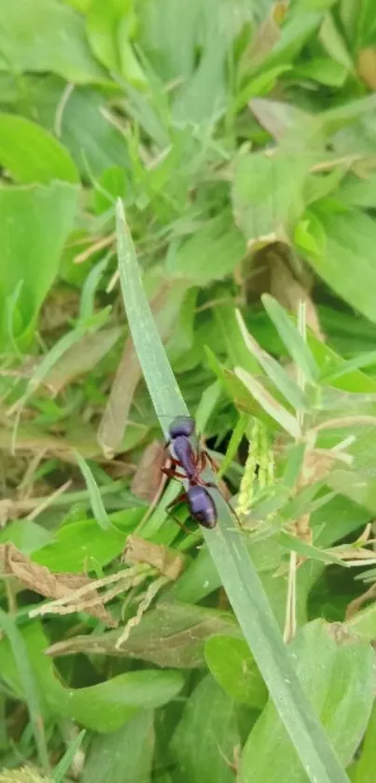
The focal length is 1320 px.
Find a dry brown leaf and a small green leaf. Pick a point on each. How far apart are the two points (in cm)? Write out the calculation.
Dry brown leaf: at (133, 371), depth ≈ 14.7 cm
Small green leaf: at (87, 543), depth ≈ 14.1 cm
Offset in the image plane ≈ 1.9 cm
Depth offset = 14.7 - 14.1 = 0.6 cm
Distance = sqrt(offset in the image plane^2 + depth offset^2) = sqrt(1.9^2 + 0.6^2) = 2.0 cm
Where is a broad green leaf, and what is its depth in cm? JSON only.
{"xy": [122, 698], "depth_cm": 13.8}
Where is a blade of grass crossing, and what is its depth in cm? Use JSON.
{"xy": [146, 331], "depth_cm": 13.1}
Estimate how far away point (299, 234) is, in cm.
14.6
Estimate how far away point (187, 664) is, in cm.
14.0
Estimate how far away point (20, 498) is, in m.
0.151
